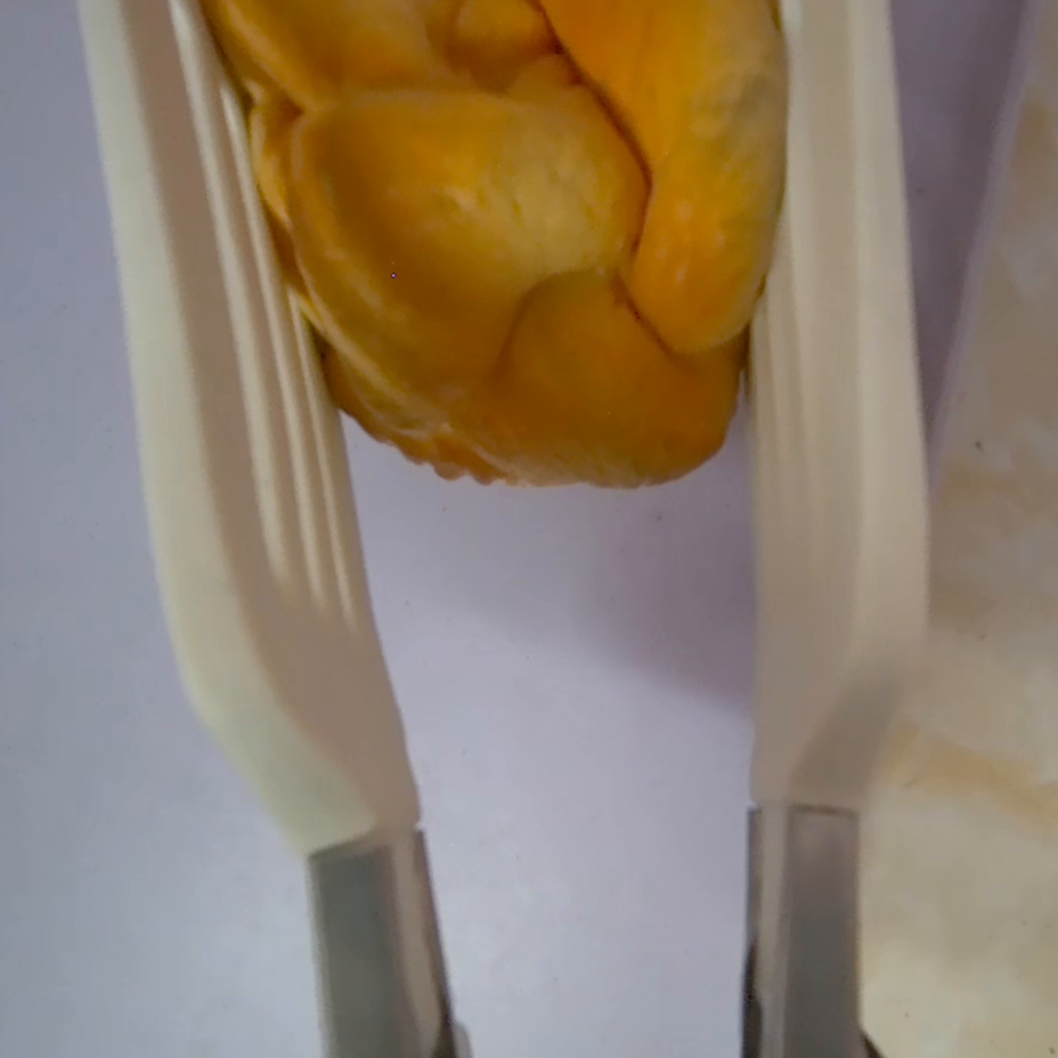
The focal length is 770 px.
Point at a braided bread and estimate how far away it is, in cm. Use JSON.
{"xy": [514, 121], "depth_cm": 7.2}
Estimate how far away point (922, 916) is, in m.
0.162
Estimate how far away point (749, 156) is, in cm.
7.3
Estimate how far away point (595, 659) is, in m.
0.148
